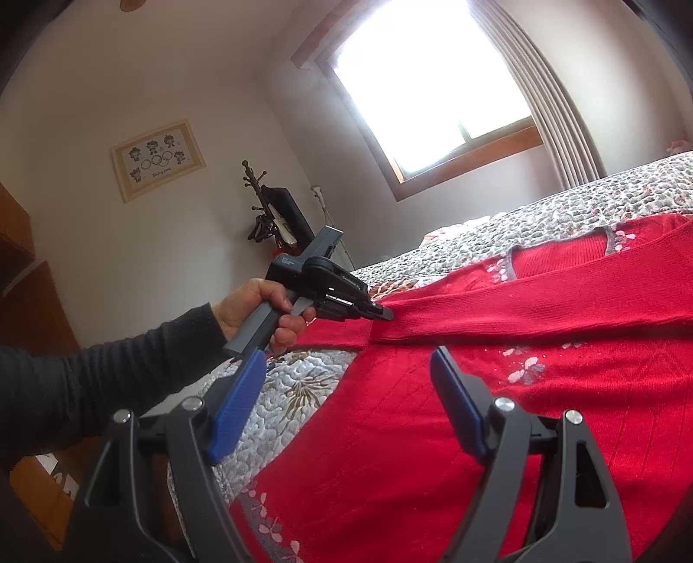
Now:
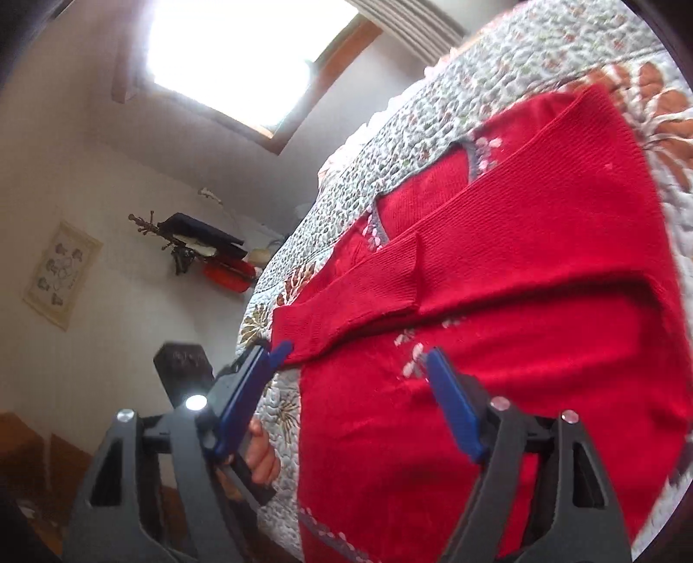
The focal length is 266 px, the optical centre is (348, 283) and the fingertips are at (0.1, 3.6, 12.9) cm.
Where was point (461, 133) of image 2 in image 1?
[604, 224]
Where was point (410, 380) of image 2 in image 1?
[516, 385]
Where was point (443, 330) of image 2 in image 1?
[562, 349]
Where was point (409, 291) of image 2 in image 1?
[532, 315]
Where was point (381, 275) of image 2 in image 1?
[501, 301]
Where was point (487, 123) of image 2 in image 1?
[628, 222]
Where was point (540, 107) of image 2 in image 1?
[668, 221]
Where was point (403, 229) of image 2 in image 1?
[533, 274]
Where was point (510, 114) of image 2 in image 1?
[645, 221]
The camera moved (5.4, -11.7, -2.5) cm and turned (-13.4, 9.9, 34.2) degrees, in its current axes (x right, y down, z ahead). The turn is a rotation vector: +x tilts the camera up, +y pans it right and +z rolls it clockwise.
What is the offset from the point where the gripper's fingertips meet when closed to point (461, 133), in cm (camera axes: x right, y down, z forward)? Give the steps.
In image 1: (604, 224)
Lens distortion: too large to triangulate
Estimated depth ~ 23.9 cm
Right of the camera ~ 12.3 cm
Down from the camera ~ -16.5 cm
From the fingertips = (right, down, depth) - fingertips = (12.3, -16.5, 23.9) - (0.1, 3.6, 12.9) = (12.2, -20.1, 11.0) cm
Would the fingertips close on that exact spot? no
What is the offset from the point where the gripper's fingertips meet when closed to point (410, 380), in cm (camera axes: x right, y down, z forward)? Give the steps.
In image 1: (516, 385)
Lens distortion: significant, but it mostly cancels in the depth
Corrected for the turn = (516, 385) rotated by (13.4, -9.9, -34.2) degrees = (465, 230)
Disparity in y = 230 - 380 = -150 px
Pixels from centre = 230 - 283 = -53 px
Depth = (focal length * move down - pixels from centre * move ahead) / disparity = (266 * (-11.7) - (-53) * (-2.5)) / (-150) = (-3112.2 - 132.5) / (-150) = -3244.7 / (-150) = 21.6 cm
Right of the camera ~ 5.4 cm
Down from the camera ~ 8.4 cm
From the fingertips = (right, down, depth) - fingertips = (5.4, 8.4, 21.6) - (0.1, 3.6, 12.9) = (5.3, 4.8, 8.7) cm
Would the fingertips close on that exact spot? no
